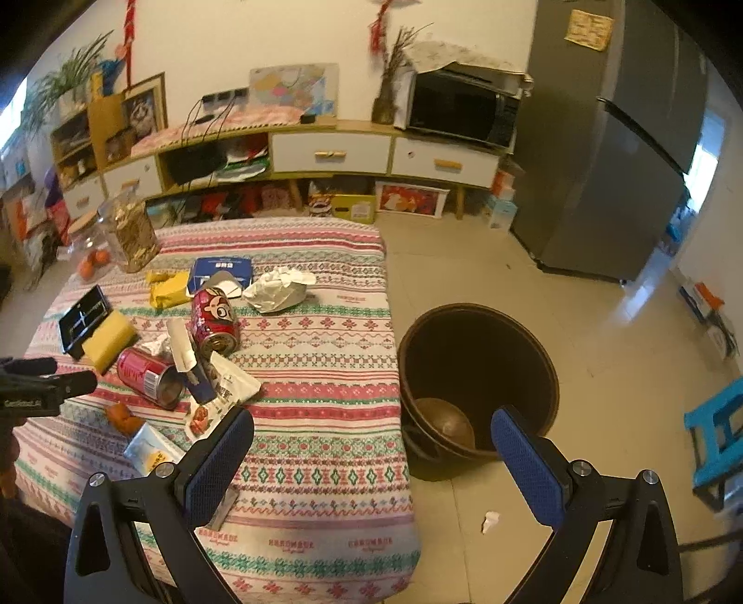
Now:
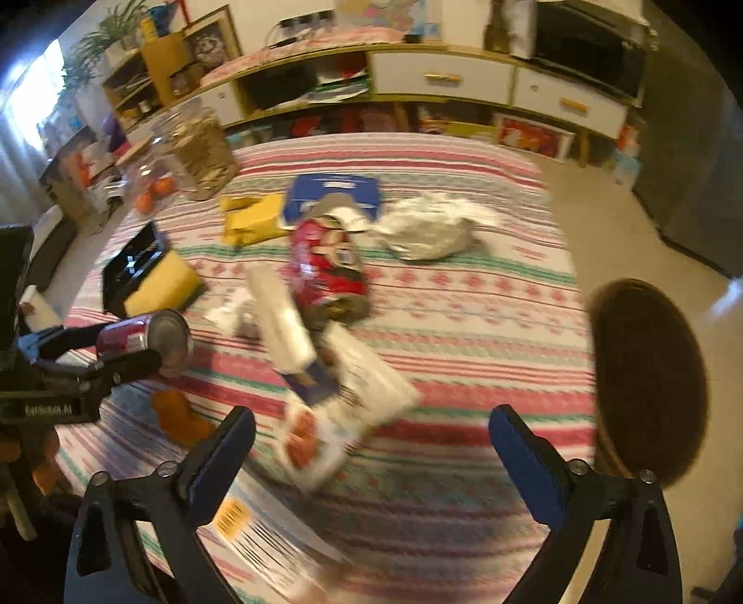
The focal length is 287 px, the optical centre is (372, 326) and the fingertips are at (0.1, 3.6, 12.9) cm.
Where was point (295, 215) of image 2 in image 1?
[196, 287]
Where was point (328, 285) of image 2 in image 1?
[211, 328]
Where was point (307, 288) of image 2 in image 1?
[199, 331]
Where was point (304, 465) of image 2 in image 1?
[201, 435]
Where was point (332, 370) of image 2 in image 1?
[215, 381]
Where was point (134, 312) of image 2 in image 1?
[89, 352]
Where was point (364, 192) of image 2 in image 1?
[240, 269]
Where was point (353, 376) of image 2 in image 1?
[226, 380]
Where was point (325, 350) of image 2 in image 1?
[212, 370]
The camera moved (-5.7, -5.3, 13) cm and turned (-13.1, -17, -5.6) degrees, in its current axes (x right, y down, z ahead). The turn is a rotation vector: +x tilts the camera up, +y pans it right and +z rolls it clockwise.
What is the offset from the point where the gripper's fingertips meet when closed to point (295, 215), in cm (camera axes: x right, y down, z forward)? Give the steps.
In image 1: (196, 287)
Lens distortion: too large to triangulate
Estimated depth ≈ 24.7 cm
Right of the camera ≈ -7.3 cm
Down from the camera ≈ -10.4 cm
From the fingertips = (right, down, depth) - fingertips = (-7.3, -10.4, 24.7) - (0.1, 3.6, 12.9) = (-7.4, -14.0, 11.8) cm
If I closed now, would that point be between the fingertips? no
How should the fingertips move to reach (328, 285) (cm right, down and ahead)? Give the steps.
In image 1: (211, 328)
Lens distortion: large, but it has little effect on this depth
With the camera's turn undone = (211, 328) rotated by (13.1, 17, 5.6) degrees = (310, 254)
Parallax in y = 254 - 285 = -31 px
Pixels from centre = 254 - 326 = -72 px
Depth = (focal length × move down - pixels from centre × move ahead) / parallax = (287 × (-5.3) - (-72) × 13) / (-31) = (-1521.1 - (-936)) / (-31) = -585.1 / (-31) = 18.9 cm
Right of the camera ≈ -3.0 cm
Down from the camera ≈ -2.8 cm
From the fingertips = (right, down, depth) - fingertips = (-3.0, -2.8, 18.9) - (0.1, 3.6, 12.9) = (-3.1, -6.4, 6.0) cm
If I closed now, would that point be between the fingertips? no
